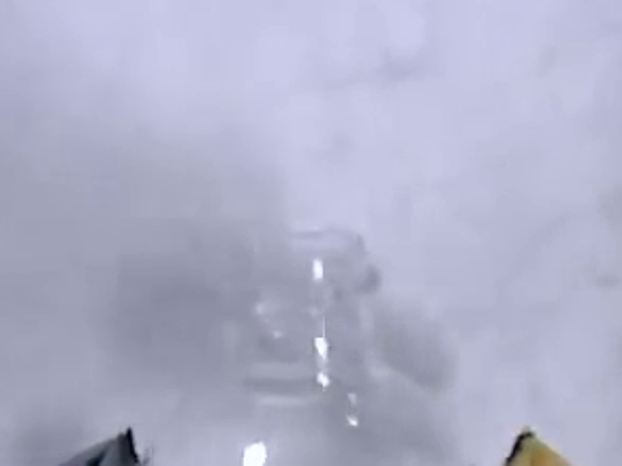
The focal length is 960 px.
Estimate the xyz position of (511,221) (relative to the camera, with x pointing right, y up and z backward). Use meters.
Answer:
(0.025, 0.001, -0.126)

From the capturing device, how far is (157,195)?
12.2 centimetres

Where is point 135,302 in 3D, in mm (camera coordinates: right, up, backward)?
(-23, -9, -125)

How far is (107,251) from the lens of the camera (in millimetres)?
123

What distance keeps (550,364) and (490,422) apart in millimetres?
11

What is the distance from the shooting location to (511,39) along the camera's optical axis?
0.121 metres

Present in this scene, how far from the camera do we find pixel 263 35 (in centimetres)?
11.8

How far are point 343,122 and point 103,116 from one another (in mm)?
30

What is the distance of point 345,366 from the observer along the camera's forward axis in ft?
0.407

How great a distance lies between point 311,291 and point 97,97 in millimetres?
36

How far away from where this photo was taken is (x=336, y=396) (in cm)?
12.3

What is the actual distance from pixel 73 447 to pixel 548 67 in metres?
0.079

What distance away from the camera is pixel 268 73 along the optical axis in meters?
0.119

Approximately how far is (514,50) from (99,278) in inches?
2.30

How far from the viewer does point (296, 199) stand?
0.404ft

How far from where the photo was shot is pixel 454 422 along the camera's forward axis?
130 mm

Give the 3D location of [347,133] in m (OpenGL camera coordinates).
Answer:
(0.004, 0.012, -0.122)
